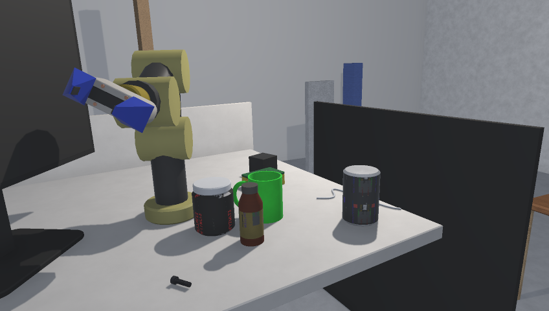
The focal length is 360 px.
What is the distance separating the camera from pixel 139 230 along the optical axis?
2.415 ft

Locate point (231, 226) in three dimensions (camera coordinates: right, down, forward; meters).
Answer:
(-0.086, 0.141, 0.716)

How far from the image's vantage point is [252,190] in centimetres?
64.2

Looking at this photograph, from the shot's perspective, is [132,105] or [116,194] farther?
[116,194]

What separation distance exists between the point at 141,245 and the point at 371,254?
1.386ft

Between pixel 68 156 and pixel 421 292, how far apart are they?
1.13 m

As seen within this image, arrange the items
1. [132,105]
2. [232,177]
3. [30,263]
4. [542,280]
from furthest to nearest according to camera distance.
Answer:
[542,280] > [232,177] > [30,263] > [132,105]

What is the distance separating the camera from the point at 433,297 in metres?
1.17

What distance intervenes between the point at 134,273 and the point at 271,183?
301 mm

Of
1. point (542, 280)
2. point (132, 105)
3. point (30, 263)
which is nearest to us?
point (132, 105)

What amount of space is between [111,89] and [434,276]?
1.10 meters

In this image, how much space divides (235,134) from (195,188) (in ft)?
2.30

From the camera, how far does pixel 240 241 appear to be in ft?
2.22

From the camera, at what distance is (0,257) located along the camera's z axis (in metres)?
0.63

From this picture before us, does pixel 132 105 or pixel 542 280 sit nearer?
pixel 132 105

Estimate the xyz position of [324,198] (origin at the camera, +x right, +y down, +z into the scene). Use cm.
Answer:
(12.1, 10.5, 87.6)

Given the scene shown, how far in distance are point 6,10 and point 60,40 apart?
0.13 metres

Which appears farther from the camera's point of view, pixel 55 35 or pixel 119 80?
pixel 55 35

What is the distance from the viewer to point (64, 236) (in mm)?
701

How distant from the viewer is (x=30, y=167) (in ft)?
2.23

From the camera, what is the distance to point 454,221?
105.9cm

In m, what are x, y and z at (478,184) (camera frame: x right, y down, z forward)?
(0.557, 0.080, 0.980)

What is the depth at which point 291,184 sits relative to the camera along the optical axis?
3.260 feet
